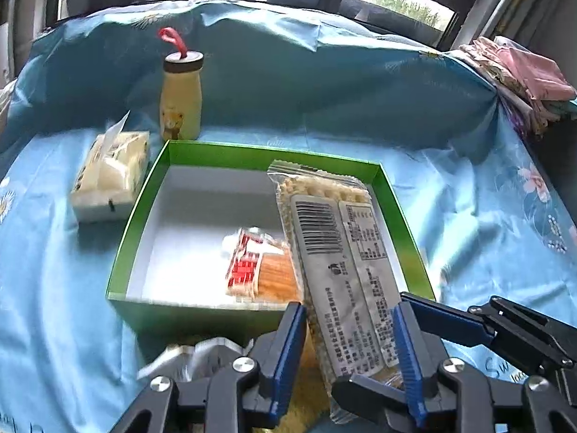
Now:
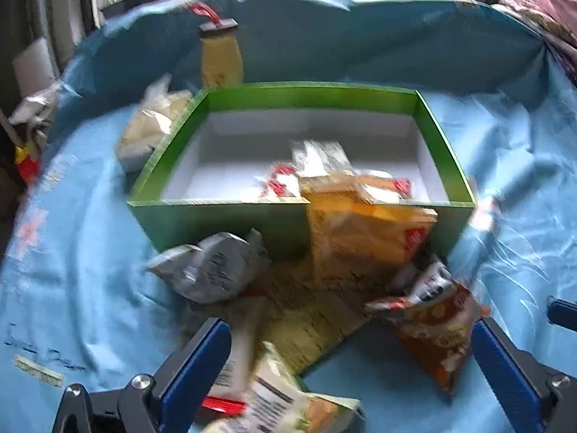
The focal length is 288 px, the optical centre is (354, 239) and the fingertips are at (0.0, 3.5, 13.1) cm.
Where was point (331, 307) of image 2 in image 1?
[310, 387]
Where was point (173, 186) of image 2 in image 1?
[138, 258]
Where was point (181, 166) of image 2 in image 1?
[144, 234]
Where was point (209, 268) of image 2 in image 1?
[204, 370]
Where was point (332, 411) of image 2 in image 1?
out of view
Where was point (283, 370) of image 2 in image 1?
out of view
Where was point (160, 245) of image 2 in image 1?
[135, 328]
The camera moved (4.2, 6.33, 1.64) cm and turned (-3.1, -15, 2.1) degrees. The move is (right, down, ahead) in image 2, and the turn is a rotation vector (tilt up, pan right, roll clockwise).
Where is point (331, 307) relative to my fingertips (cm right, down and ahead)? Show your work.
Same point in image 1: (310, 387)
Lens distortion: too large to triangulate
Depth ~ 21.2 cm
Right of the camera = (x - centre x) * depth / focal length = (331 - 354) * 21.2 / 288 = -1.7 cm
Down from the camera = (y - centre y) * depth / focal length = (307 - 239) * 21.2 / 288 = 5.0 cm
Offset = (right, down, depth) - fingertips = (-1.7, 5.0, 21.2) - (0.0, 3.5, 13.1) = (-1.7, 1.5, 8.1) cm
Between the fingers? no
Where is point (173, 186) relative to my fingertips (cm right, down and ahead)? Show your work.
Same point in image 1: (138, 258)
Lens distortion: too large to triangulate
Depth ~ 24.5 cm
Right of the camera ~ -18.2 cm
Down from the camera ~ -5.3 cm
Offset = (right, down, depth) - fingertips = (-18.2, -5.3, 24.5) - (0.0, 3.5, 13.1) = (-18.2, -8.8, 11.4) cm
Between the fingers? no
